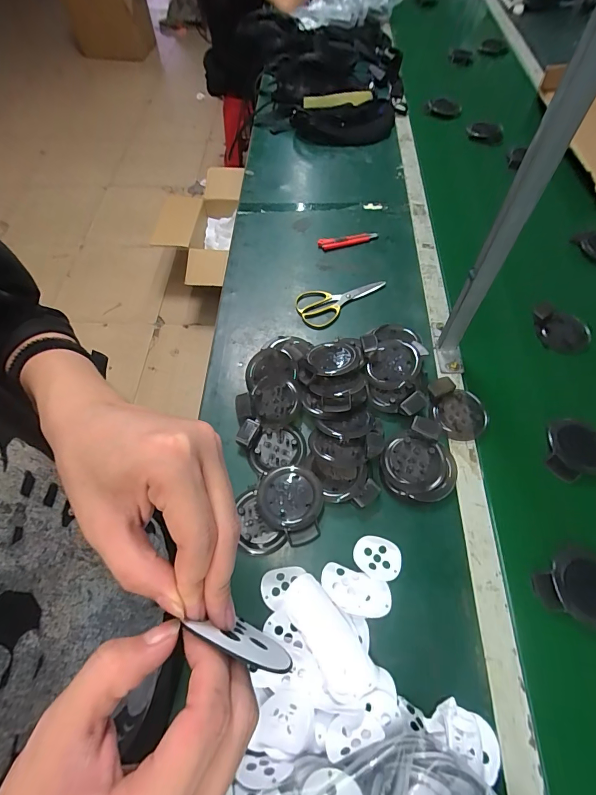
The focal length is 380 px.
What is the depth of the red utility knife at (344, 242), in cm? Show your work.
Edge pixels: (317, 246), (377, 238)
Physical span across the line of sight: about 13.2 cm
Apparent span = sqrt((377 - 317)^2 + (246 - 238)^2) = 61 px
Distance = focal length * physical span / apparent span = 380 * 13.2 / 61 = 82.2 cm
